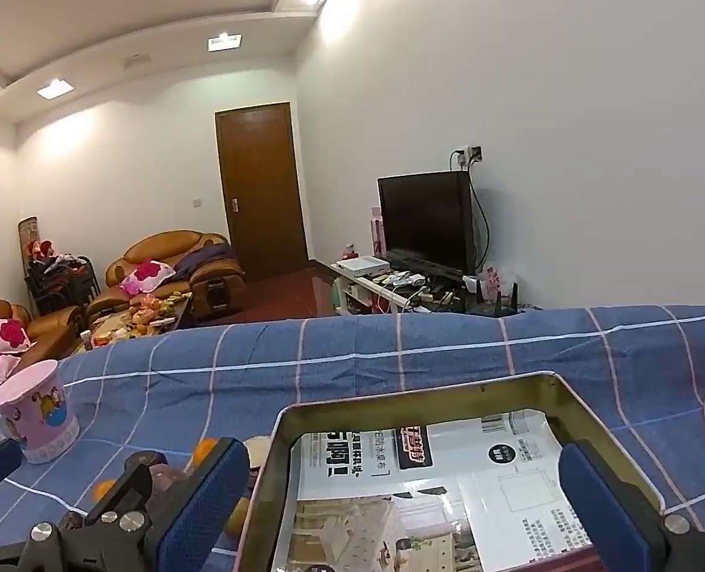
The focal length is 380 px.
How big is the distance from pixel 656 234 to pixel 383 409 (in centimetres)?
104.3

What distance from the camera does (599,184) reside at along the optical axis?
98.1cm

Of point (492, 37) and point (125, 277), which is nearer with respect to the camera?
point (492, 37)

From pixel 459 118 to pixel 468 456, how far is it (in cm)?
167.7

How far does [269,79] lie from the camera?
3.966 meters

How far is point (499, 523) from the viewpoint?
0.168m

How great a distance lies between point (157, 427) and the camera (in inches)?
12.23

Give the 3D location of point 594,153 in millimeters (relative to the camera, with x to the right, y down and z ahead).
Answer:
(751, -457, 970)

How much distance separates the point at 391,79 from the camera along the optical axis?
206.3 cm

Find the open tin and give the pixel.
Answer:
(613,432)

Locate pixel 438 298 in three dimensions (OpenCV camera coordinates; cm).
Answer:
(34.7, 5.0, 149.5)

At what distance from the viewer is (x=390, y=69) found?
6.730 feet

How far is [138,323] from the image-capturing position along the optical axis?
70.23 inches

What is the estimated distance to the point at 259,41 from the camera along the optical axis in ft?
11.293

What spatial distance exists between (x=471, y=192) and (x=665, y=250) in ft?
2.955

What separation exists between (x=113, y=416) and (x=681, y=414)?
556 millimetres

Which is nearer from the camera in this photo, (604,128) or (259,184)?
(604,128)

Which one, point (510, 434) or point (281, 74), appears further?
point (281, 74)
